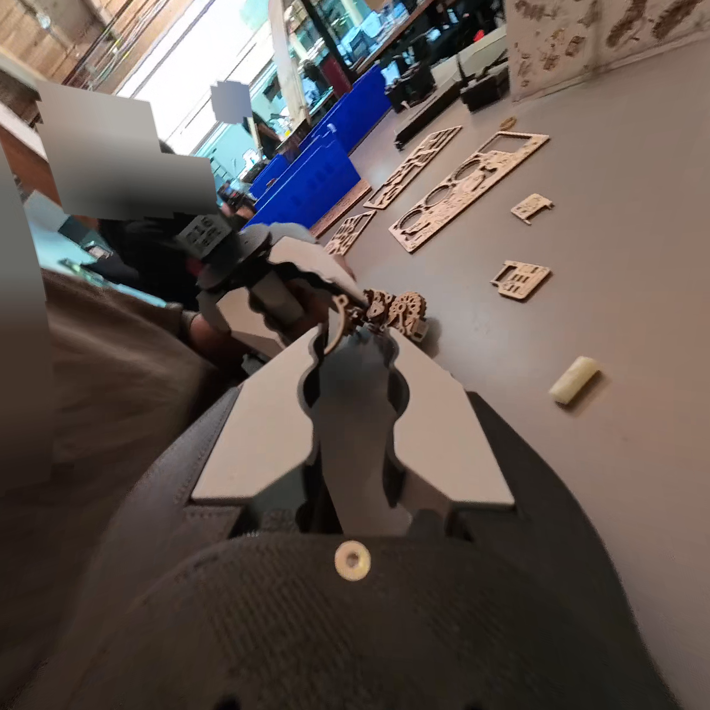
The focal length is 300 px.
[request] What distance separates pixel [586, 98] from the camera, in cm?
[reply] 28.6cm.
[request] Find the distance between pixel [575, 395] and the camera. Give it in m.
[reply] 0.150m.
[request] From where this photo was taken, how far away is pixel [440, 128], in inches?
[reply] 19.9in.
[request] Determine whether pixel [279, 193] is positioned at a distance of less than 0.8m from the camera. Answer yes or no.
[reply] Yes.
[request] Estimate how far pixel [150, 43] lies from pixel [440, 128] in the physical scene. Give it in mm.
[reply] 6819mm.
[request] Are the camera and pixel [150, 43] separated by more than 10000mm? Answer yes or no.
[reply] No.
